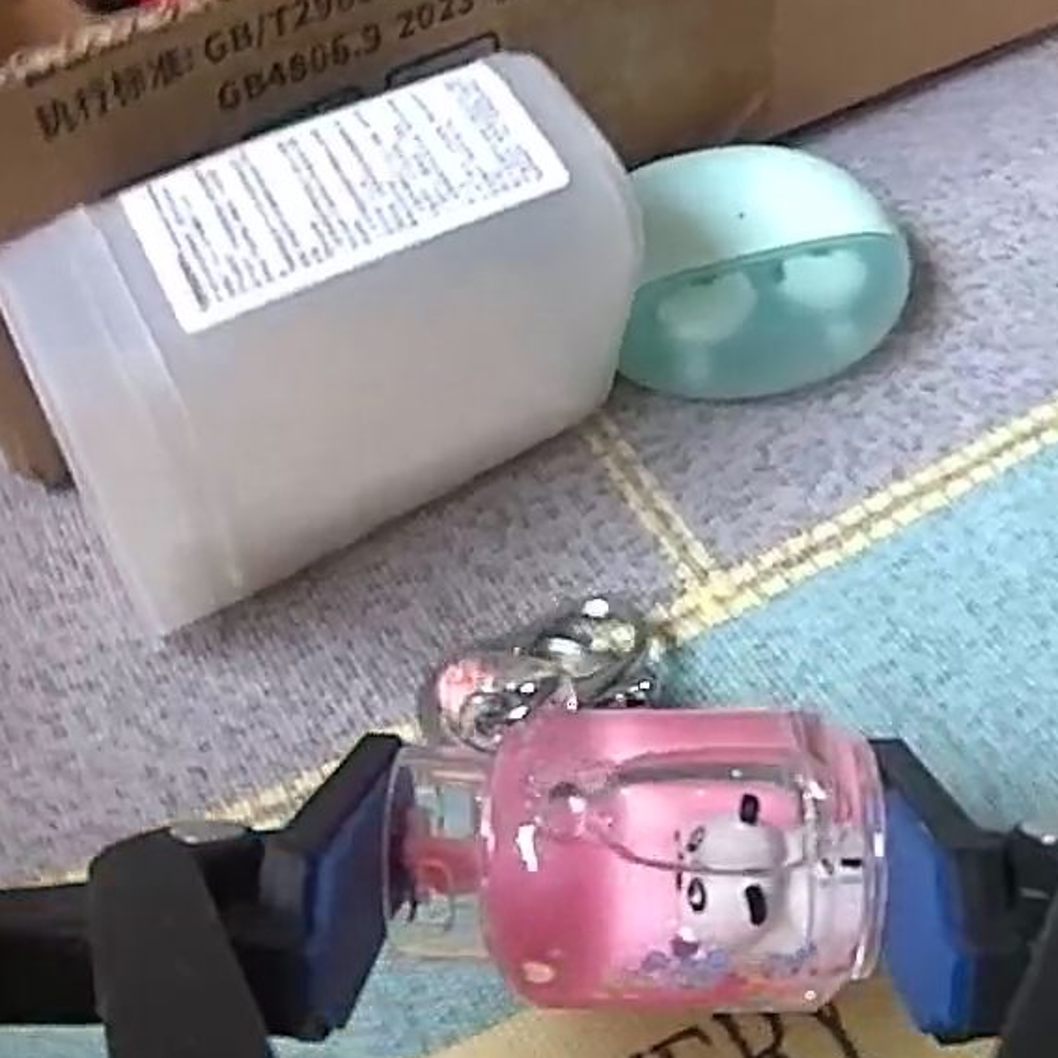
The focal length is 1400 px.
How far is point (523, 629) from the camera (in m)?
0.207
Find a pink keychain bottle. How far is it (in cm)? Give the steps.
Location: (616, 857)
Edge pixels: (635, 1005), (637, 710)
Size in pixels = √((637 - 635)² + (1005 - 710)²) = 295 px
Physical size ≈ 2.9 cm
Depth = focal length × physical size / size in pixels = 1400 × 2.9 / 295 = 13.8 cm
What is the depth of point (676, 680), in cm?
20.2
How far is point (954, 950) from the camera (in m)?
0.102
